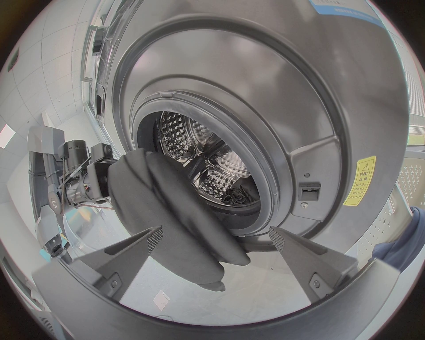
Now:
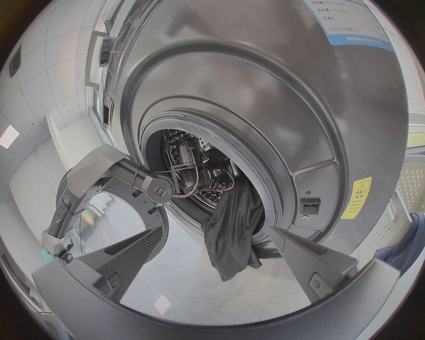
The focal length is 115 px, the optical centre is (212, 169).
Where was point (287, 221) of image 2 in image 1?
[284, 208]
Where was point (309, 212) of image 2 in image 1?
[308, 199]
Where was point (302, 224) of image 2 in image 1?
[301, 213]
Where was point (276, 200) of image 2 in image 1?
[273, 185]
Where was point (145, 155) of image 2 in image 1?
[137, 143]
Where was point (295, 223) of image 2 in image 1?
[294, 212]
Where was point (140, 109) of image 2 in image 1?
[131, 94]
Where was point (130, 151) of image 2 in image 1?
[122, 140]
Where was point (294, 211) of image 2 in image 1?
[292, 197]
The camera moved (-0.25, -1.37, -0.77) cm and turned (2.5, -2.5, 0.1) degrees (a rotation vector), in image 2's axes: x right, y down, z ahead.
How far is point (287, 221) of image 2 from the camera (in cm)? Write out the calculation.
Match in image 1: (284, 208)
Lens distortion: too large to triangulate
Depth ≈ 12.8 cm
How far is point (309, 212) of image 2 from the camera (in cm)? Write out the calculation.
Match in image 1: (308, 199)
Lens distortion: too large to triangulate
Depth ≈ 10.2 cm
